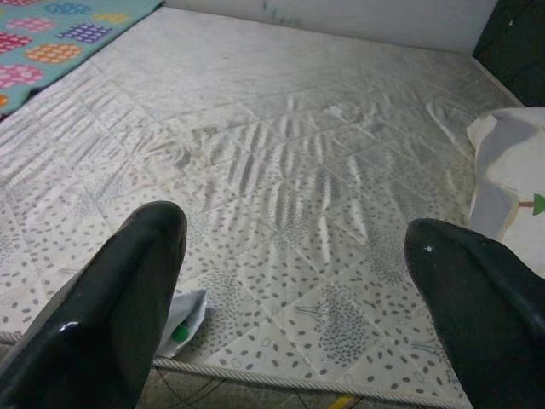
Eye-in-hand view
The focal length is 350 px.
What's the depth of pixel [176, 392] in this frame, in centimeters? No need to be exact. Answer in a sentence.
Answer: The range from the camera to pixel [176, 392] is 36 centimeters.
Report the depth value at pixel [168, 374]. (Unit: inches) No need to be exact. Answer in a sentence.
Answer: Relative to the camera, pixel [168, 374] sits at a depth of 14 inches.
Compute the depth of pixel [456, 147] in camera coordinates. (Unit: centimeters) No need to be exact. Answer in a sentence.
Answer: The estimated depth of pixel [456, 147] from the camera is 79 centimeters.
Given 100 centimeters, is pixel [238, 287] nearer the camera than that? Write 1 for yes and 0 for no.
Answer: 1
